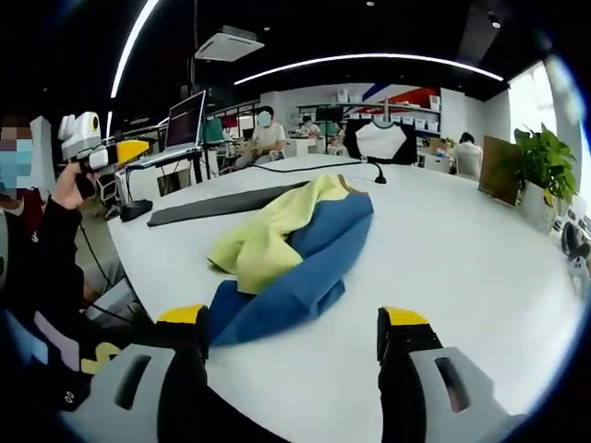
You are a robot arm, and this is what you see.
Who's closer to the camera, the point at (368, 215) or the dark grey strip at (222, 204)?
Answer:
the point at (368, 215)
Who's closer to the camera, the point at (223, 61) or the point at (435, 142)?
Answer:
the point at (435, 142)
Who's closer to the camera, the point at (297, 216) or the point at (158, 341)?
Answer:
the point at (158, 341)
Who's closer to the camera, the point at (241, 334) or the point at (450, 291)?
Answer:
the point at (241, 334)
The dark grey strip at (222, 204) is how far from the point at (450, 291)? A rough figure will do.
Answer:
42 centimeters
Roughly how far is the point at (297, 216) from the point at (223, 61) in the actual scene? A rough figure will do.
Answer:
429 centimeters
